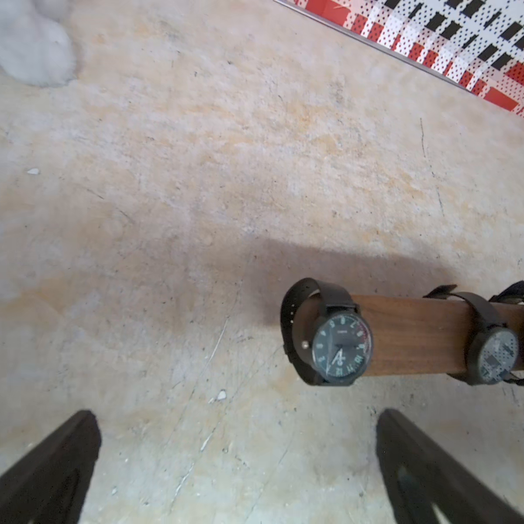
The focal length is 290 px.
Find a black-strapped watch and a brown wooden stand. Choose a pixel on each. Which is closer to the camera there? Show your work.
Black-strapped watch: at (331, 353), depth ≈ 17.1 cm
Brown wooden stand: at (421, 330), depth ≈ 19.8 cm
Comparison: 17.1 < 19.8
Closer to the camera: black-strapped watch
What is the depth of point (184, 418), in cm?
21.6
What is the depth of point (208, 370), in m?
0.230
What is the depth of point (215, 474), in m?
0.211
